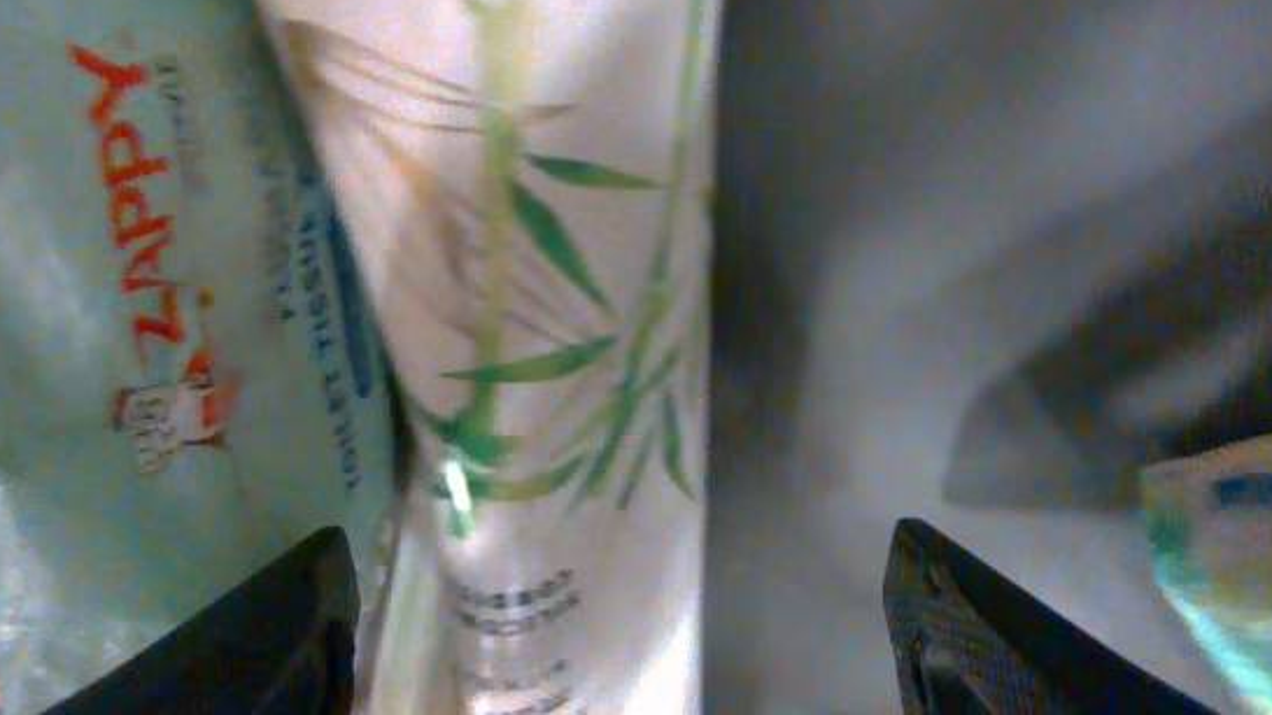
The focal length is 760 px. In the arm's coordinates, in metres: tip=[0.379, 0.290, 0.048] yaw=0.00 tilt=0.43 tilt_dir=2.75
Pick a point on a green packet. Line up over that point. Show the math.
Green packet: pixel (1259, 506)
Spot straight below the gripper: (619, 564)
Gap right in the image: about 0.064 m
Gap up in the image: about 0.020 m
Image right, in the arm's axes = (cos(yaw), sin(yaw)) = (cos(0.00), sin(0.00)) = (1.000, 0.000)
Image up, in the arm's axes = (-sin(yaw), cos(yaw)) = (0.000, 1.000)
Move = gap right * image right + gap up * image up = 0.064 * (1.000, 0.000) + 0.020 * (0.000, 1.000) = (0.064, 0.020) m
Goal = tip + move = (0.379, 0.290) + (0.064, 0.020) = (0.443, 0.310) m
Length of the move = sqrt(0.064^2 + 0.020^2) = 0.067 m
Lined up to begin with (within 0.02 m)? 0.067 >= 0.02, so no
